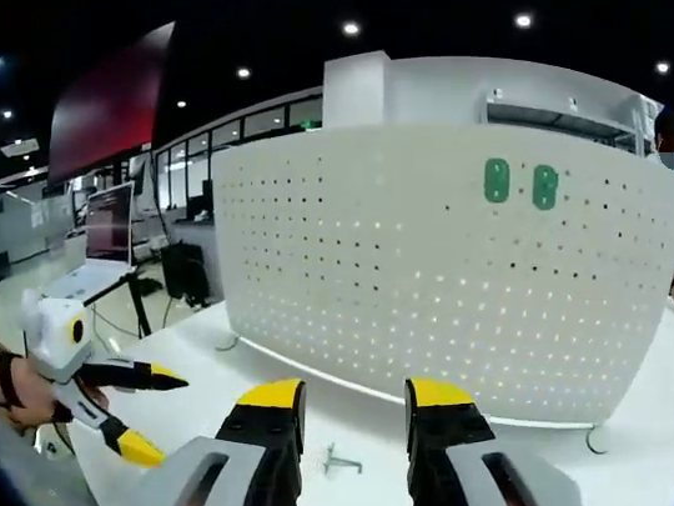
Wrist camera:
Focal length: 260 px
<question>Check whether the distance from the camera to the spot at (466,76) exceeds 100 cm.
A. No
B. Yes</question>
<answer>B.</answer>
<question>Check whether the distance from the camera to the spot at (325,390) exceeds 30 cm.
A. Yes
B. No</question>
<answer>A.</answer>
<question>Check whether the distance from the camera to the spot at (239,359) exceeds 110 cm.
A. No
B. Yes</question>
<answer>A.</answer>
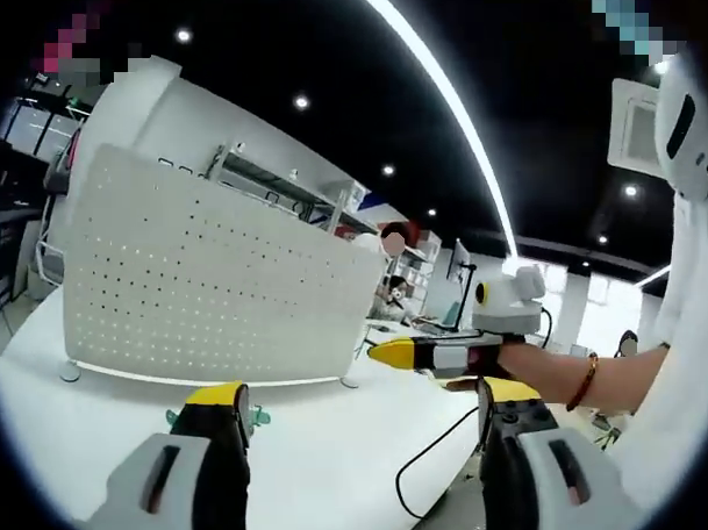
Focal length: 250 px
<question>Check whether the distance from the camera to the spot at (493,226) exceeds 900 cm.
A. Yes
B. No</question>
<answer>B.</answer>
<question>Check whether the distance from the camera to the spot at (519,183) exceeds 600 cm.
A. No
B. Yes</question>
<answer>A.</answer>
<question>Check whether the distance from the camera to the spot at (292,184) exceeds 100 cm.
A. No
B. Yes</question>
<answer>B.</answer>
